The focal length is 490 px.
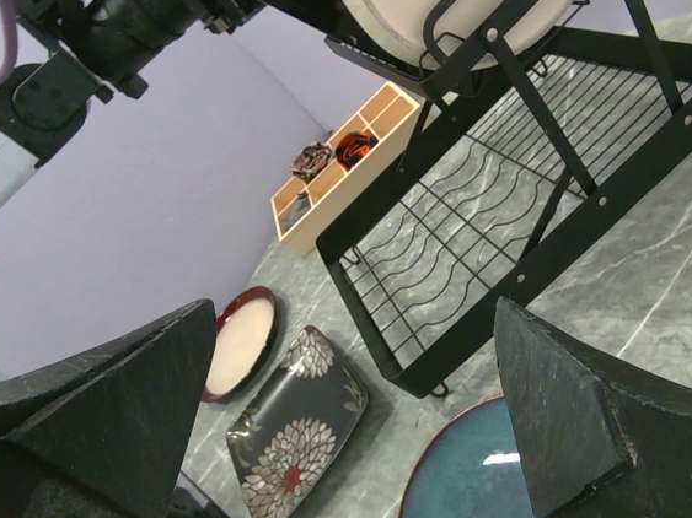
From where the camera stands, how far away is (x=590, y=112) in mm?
539

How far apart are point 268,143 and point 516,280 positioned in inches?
27.98

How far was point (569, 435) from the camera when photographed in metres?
0.089

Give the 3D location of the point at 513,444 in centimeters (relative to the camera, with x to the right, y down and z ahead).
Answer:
(13.5, 15.0, 38.5)

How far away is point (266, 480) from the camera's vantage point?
571 mm

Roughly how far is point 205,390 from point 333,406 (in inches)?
12.30

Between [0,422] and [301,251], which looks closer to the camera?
[0,422]

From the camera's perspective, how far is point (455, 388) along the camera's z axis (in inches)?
18.59

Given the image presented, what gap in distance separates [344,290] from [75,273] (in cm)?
47.7

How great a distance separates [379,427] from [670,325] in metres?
0.293

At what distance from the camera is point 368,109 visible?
85.5cm

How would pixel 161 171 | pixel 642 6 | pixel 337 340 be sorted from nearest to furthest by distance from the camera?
pixel 642 6, pixel 337 340, pixel 161 171

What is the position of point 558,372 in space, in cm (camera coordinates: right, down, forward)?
(4.2, 2.3, 9.4)

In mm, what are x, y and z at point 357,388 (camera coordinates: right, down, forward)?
(12, 142, 533)

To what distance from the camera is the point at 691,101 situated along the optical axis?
0.375m

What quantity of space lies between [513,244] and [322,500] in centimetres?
33.8

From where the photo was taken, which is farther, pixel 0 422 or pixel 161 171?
pixel 161 171

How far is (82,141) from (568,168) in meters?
0.744

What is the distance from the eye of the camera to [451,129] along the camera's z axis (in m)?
0.635

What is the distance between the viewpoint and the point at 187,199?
2.958 ft

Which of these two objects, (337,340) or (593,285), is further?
(337,340)

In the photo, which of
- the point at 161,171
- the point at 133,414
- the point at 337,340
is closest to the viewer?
the point at 133,414

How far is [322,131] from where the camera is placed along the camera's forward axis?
108.9 centimetres
